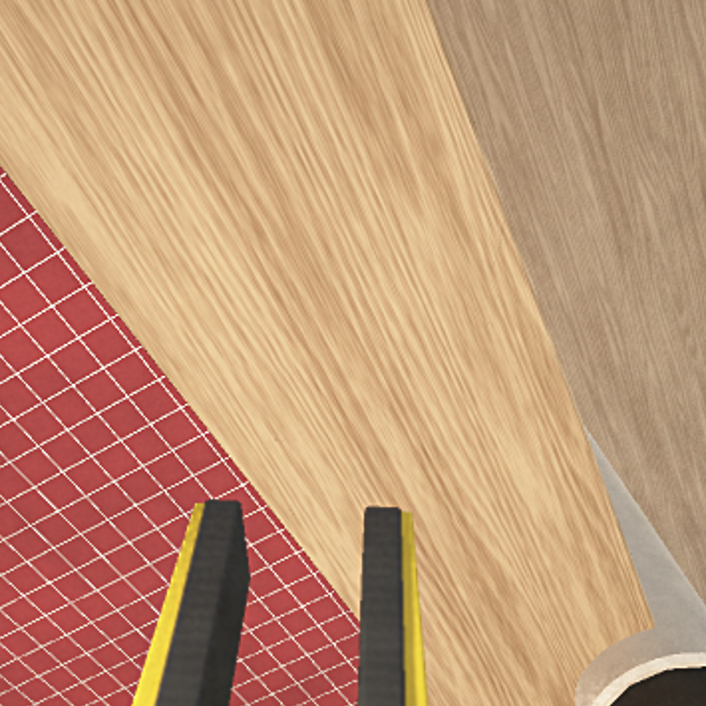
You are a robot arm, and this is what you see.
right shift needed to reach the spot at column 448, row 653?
Yes.

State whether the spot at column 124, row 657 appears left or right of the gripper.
Measured against the claw, the spot at column 124, row 657 lies left.

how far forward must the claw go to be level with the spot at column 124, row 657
The along-axis distance from the fingertips to the spot at column 124, row 657 works out to 9.7 centimeters.

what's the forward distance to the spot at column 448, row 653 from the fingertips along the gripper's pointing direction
For the fingertips to be even with the spot at column 448, row 653, the arm must advance 11.2 centimeters.

